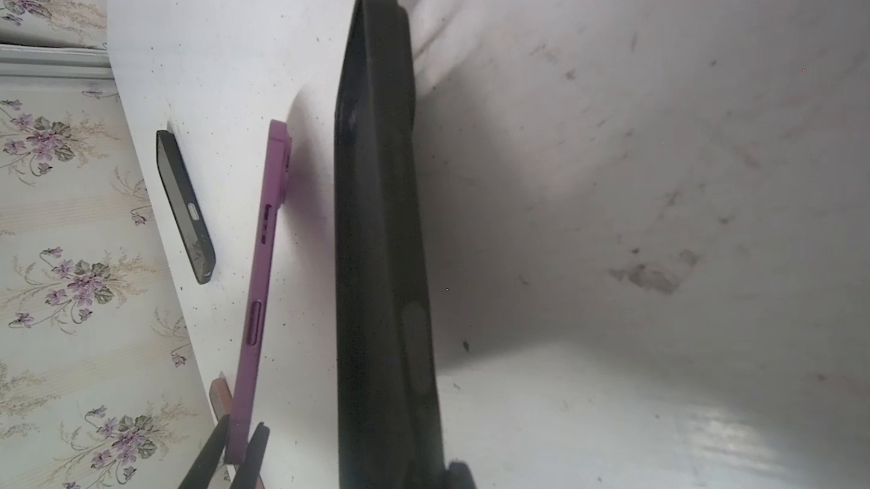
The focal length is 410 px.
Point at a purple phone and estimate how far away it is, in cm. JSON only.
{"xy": [273, 196], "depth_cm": 20.6}
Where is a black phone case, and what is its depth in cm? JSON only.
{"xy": [381, 78], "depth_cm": 10.6}
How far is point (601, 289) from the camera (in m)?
0.11
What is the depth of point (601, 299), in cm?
10.9
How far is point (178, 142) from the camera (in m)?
0.42
